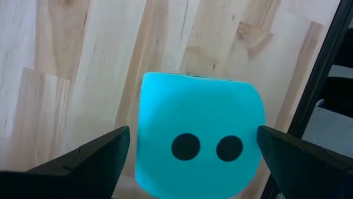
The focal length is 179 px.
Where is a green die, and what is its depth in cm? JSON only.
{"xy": [199, 127], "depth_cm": 9.9}
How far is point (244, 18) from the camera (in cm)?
17.0
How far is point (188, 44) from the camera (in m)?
0.167
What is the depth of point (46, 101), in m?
0.160
